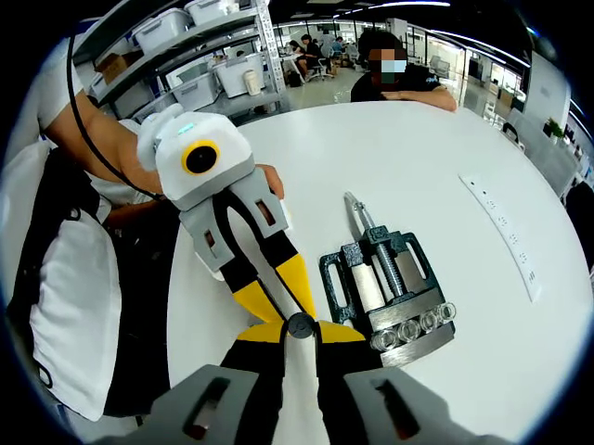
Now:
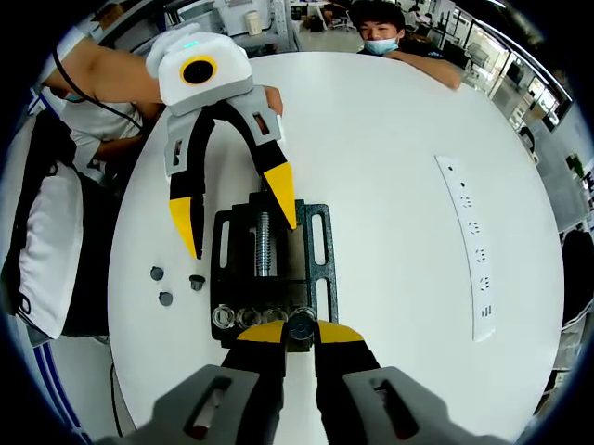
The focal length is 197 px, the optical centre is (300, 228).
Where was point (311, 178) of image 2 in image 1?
[389, 215]
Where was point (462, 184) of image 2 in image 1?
[484, 193]
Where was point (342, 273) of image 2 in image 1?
[440, 281]
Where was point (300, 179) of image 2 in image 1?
[381, 217]
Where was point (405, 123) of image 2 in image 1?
[429, 157]
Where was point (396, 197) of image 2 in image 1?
[450, 216]
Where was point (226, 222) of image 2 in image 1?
[331, 266]
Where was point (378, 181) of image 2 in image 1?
[434, 207]
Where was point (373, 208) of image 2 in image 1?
[440, 227]
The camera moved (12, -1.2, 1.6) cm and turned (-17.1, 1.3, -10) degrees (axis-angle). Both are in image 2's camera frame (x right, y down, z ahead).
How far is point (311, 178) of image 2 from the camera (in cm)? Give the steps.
Same point in image 1: (389, 215)
Lens distortion: too large to triangulate
Depth by eye ≈ 24.2 cm
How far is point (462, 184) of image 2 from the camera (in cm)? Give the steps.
Same point in image 1: (484, 193)
Lens distortion: too large to triangulate
Depth by eye ≈ 23.0 cm
